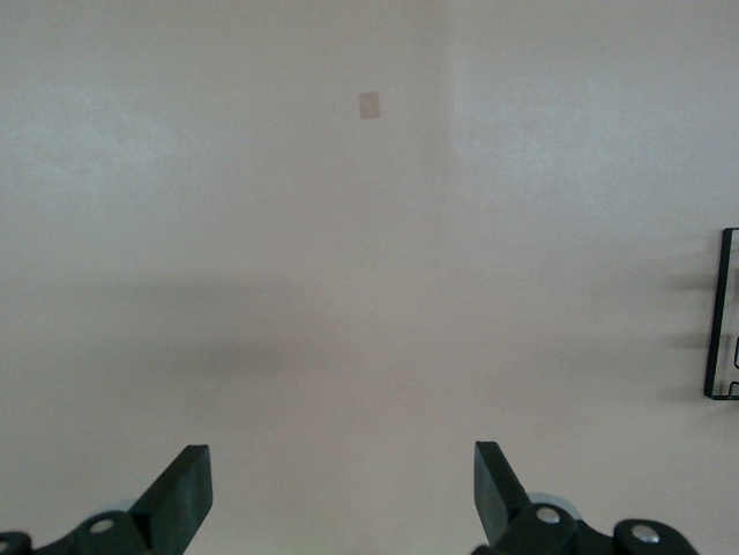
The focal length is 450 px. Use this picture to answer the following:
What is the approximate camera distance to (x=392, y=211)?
0.554 meters

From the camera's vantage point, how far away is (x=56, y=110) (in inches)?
21.05

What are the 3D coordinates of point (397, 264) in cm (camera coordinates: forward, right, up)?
(56.5, 3.1, 2.3)

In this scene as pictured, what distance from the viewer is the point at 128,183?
0.549 metres

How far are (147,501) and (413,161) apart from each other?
19.19 inches

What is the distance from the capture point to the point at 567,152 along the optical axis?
54.2cm

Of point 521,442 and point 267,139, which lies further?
point 521,442

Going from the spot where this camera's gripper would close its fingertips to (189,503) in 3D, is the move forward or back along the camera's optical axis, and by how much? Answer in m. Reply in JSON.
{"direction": "back", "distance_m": 0.031}

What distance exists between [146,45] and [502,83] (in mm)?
424

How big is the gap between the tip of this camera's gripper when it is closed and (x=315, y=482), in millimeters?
503

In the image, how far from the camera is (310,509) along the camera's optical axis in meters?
0.621

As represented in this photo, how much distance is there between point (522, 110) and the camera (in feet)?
1.753

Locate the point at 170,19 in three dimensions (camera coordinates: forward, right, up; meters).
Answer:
(0.518, -0.237, 0.307)

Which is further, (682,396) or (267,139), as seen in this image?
(682,396)

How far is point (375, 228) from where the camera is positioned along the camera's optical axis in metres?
0.557

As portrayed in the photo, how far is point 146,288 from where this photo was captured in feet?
1.871

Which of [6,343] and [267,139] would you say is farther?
[6,343]

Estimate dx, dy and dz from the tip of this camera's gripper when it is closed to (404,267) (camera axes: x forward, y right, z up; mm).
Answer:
(401, 50, 81)

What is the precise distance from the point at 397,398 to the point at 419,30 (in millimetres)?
454

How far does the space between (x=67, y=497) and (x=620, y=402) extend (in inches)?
30.31

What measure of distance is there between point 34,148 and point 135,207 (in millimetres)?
139

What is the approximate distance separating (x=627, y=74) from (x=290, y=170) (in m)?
0.419

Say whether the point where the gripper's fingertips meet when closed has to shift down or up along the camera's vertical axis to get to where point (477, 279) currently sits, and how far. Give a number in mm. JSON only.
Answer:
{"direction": "up", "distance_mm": 66}

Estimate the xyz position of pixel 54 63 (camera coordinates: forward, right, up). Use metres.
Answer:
(0.526, -0.377, 0.260)

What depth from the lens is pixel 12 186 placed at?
0.549m
